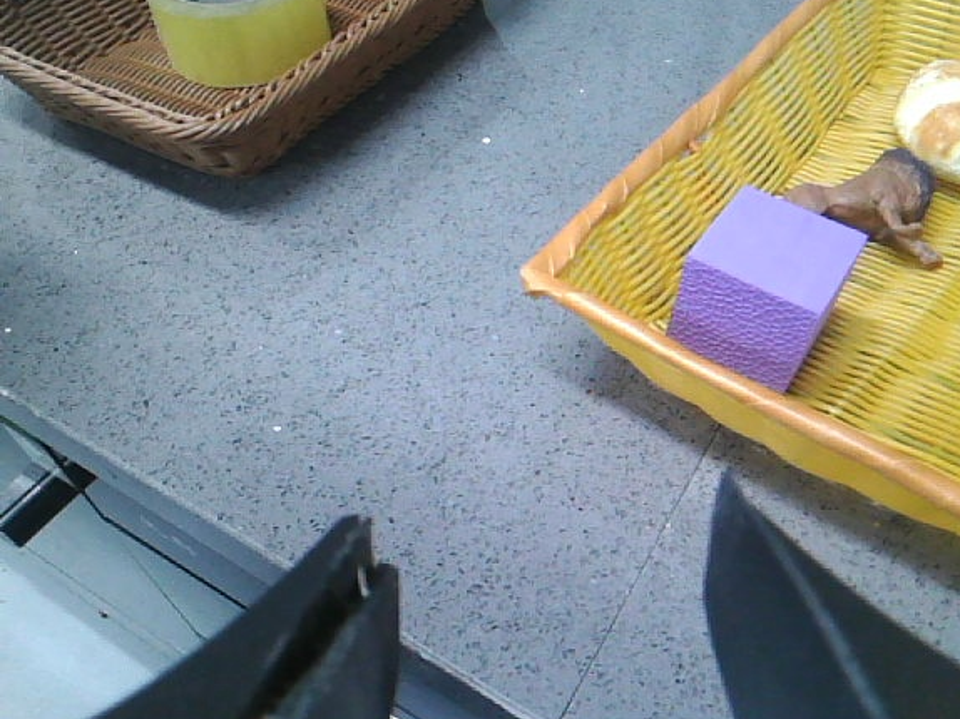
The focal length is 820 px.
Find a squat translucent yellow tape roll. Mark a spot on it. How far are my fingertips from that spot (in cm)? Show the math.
Where the fingertips would meet: pixel (551, 569), depth ≈ 11.7 cm
Squat translucent yellow tape roll: pixel (236, 20), depth ≈ 50.9 cm
Ahead = object depth - fingertip depth = 50.9 - 11.7 = 39.2 cm
Right of the fingertips ≈ -18.3 cm
Down from the fingertips ≈ -23.0 cm
Straight-line distance = √(ahead² + right² + down²) = √(39.2² + (-18.3)² + (-23.0)²) = 49.0 cm
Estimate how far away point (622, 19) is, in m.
0.63
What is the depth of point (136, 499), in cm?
38.9
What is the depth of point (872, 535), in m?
0.34
